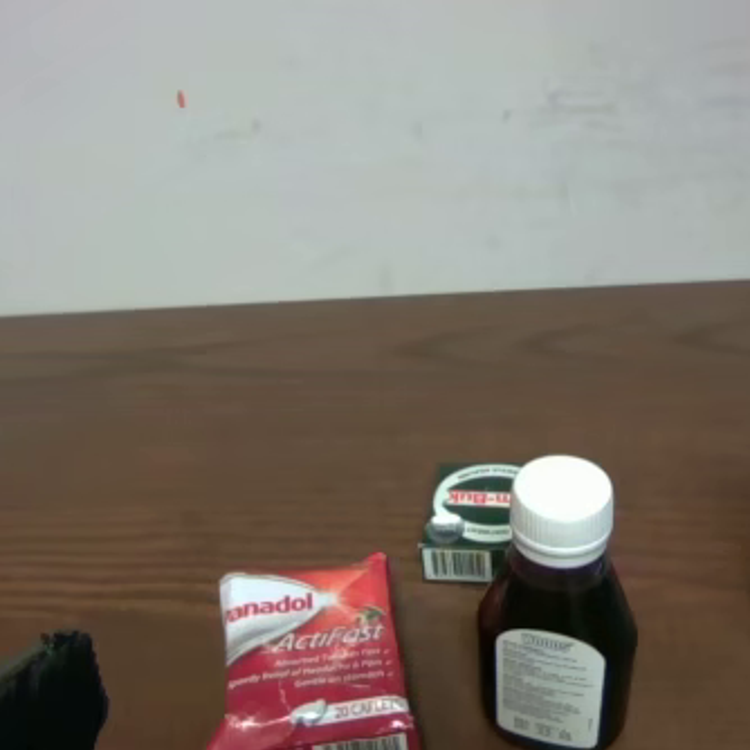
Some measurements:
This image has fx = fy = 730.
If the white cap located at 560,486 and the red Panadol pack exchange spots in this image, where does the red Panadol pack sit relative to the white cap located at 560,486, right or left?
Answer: right
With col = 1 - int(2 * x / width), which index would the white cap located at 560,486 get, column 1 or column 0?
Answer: column 0
